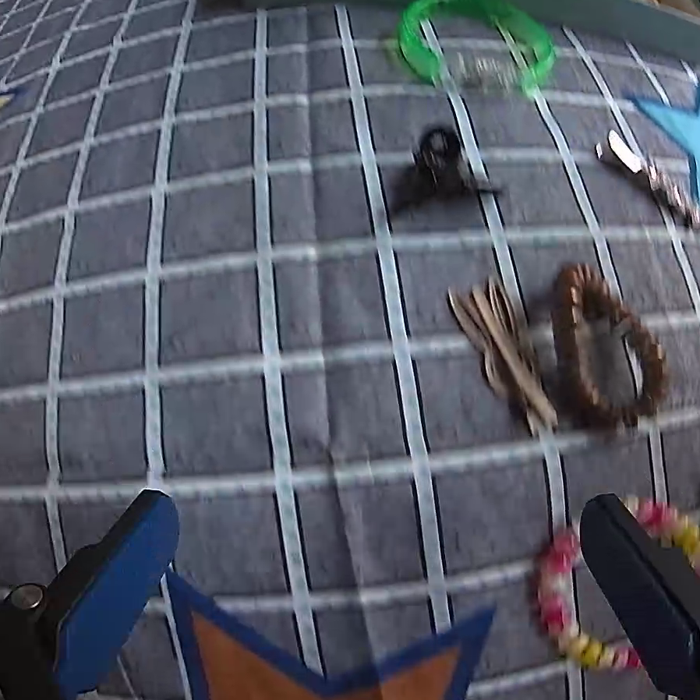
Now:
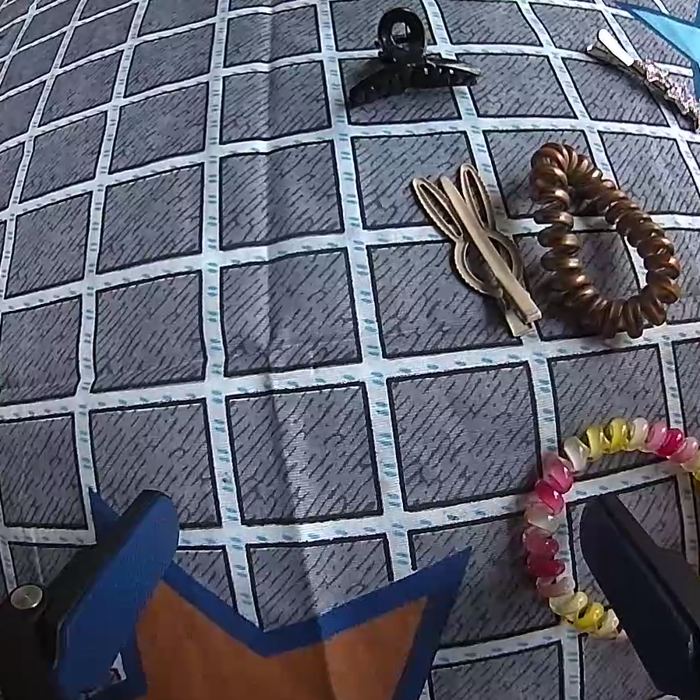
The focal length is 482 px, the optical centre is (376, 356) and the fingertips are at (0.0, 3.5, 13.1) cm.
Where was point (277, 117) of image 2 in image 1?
[323, 222]
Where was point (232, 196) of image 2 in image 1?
[287, 300]
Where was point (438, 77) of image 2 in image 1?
[471, 194]
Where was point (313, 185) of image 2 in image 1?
[362, 296]
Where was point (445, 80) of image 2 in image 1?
[475, 194]
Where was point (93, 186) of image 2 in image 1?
[146, 277]
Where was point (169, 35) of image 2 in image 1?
[208, 118]
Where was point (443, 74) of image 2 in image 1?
[474, 190]
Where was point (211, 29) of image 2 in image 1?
[250, 116]
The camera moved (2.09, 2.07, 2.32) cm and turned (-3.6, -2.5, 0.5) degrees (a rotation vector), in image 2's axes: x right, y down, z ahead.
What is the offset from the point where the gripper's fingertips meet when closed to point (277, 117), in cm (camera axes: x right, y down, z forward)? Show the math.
In image 1: (323, 222)
Lens distortion: too large to triangulate
Estimated depth ≈ 14.5 cm
Right of the camera ≈ -3.3 cm
Down from the camera ≈ -8.0 cm
Offset = (right, down, depth) - fingertips = (-3.3, -8.0, 14.5) - (0.0, 3.5, 13.1) = (-3.3, -11.5, 1.4) cm
Is that point where the fingertips would close? no
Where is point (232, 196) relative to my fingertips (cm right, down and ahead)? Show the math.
In image 1: (287, 300)
Lens distortion: too large to triangulate
Estimated depth ≈ 13.8 cm
Right of the camera ≈ -4.4 cm
Down from the camera ≈ -5.0 cm
Offset = (right, down, depth) - fingertips = (-4.4, -5.0, 13.8) - (0.0, 3.5, 13.1) = (-4.4, -8.5, 0.7) cm
Is that point where the fingertips would close? no
